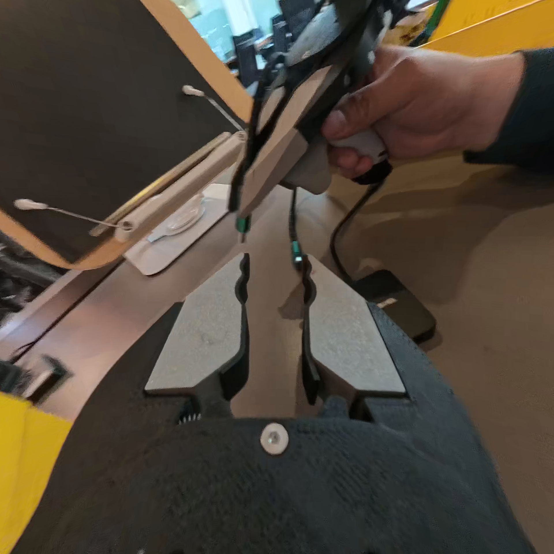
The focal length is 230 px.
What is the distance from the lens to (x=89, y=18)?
0.272m

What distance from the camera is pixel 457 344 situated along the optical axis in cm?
14.7

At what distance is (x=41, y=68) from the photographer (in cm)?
24.7

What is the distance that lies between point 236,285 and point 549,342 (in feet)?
0.579

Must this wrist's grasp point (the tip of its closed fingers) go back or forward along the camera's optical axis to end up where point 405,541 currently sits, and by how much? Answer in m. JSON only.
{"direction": "back", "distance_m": 0.115}

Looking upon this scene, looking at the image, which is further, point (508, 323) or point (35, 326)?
point (35, 326)

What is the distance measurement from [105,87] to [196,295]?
1.078 feet

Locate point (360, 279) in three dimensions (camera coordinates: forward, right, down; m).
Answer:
(0.191, 0.069, 0.002)

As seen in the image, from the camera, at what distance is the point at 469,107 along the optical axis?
0.168m

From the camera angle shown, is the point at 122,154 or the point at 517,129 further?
the point at 122,154

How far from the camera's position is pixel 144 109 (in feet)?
0.930

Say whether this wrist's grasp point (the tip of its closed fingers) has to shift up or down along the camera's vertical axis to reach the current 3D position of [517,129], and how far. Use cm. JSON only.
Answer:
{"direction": "up", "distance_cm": 9.5}

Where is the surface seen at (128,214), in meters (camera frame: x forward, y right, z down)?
(0.265, -0.169, -0.071)

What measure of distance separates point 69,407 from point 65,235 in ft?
0.580

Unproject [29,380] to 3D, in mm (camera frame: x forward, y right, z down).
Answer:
(277, -295, 124)

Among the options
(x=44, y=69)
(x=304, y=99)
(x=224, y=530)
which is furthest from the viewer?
(x=44, y=69)

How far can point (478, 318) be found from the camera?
0.497ft

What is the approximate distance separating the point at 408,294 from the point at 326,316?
0.112 metres

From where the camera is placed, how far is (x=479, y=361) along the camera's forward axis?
0.137 metres

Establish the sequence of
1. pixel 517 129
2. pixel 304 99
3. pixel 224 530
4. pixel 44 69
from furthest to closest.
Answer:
1. pixel 44 69
2. pixel 517 129
3. pixel 304 99
4. pixel 224 530

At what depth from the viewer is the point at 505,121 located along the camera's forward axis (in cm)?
17.2

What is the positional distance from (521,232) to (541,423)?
136 millimetres

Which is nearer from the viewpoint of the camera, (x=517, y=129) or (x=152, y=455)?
(x=152, y=455)

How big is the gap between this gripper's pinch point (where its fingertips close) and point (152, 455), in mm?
120

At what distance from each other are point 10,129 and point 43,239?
0.112 meters

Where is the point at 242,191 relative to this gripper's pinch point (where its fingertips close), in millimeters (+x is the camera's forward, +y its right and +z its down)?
(8, -23, -45)

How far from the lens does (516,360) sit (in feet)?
0.431
